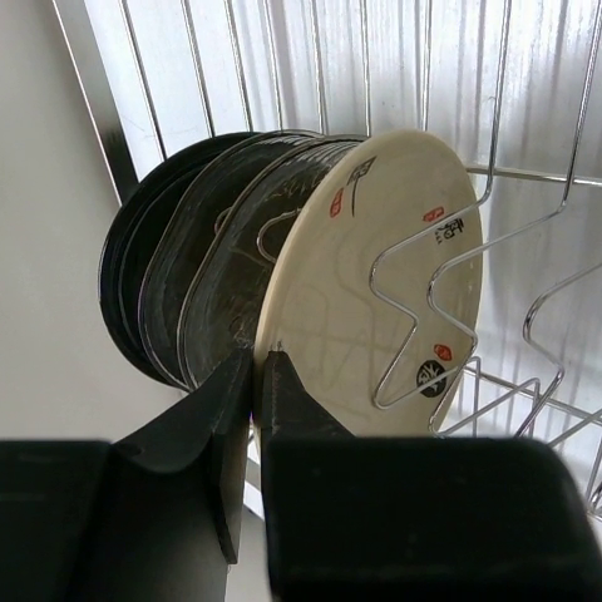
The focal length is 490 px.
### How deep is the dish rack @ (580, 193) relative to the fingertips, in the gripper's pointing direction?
8.4 cm

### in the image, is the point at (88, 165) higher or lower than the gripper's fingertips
Higher

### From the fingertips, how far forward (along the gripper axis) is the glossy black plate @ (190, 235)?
6.9 cm

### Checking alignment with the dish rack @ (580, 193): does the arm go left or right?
Right

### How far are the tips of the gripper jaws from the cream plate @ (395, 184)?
7.3 cm

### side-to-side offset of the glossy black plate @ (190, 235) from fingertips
Left 3.1 cm

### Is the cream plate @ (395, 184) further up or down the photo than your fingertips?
Up

